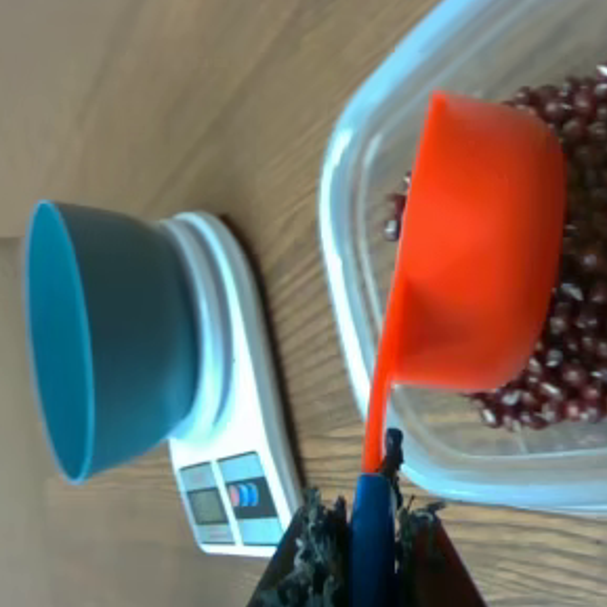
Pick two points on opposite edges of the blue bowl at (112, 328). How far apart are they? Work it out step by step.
Actual span: about 13.9 cm
Opposite edges: (98, 210), (127, 461)
Span in pixels = sqrt((127 - 98)^2 + (461 - 210)^2) = 253 px
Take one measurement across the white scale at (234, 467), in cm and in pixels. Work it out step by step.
Actual span: about 21.0 cm
Opposite edges: (181, 215), (252, 555)
Span in pixels = sqrt((252 - 181)^2 + (555 - 215)^2) = 347 px
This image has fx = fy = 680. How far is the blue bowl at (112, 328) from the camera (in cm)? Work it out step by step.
Depth = focal length * actual span / span in pixels = 680 * 13.9 / 253 = 37.4 cm
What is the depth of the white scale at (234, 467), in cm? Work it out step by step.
Depth = focal length * actual span / span in pixels = 680 * 21.0 / 347 = 41.2 cm
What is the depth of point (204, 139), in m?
0.460
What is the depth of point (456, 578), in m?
0.071
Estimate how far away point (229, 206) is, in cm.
43.6
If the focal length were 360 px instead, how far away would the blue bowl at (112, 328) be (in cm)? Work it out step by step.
Depth = focal length * actual span / span in pixels = 360 * 13.9 / 253 = 19.8 cm
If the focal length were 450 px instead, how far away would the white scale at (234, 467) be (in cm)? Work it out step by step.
Depth = focal length * actual span / span in pixels = 450 * 21.0 / 347 = 27.2 cm
